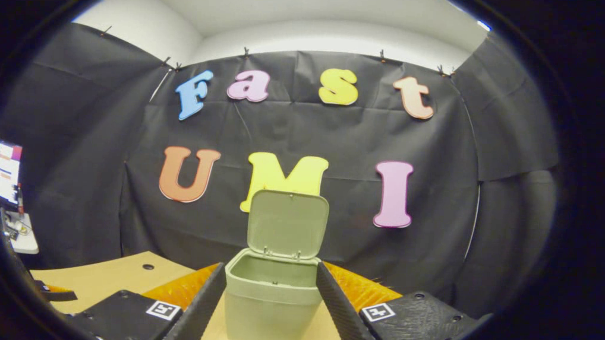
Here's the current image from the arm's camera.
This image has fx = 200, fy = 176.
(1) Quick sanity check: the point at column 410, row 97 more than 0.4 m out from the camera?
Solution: yes
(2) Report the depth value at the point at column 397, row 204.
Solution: About 0.672 m from the camera.
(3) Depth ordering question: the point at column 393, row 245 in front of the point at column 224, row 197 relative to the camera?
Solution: yes
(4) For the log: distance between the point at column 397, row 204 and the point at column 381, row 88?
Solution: Roughly 0.628 m.
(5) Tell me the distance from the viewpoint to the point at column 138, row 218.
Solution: 0.689 m.
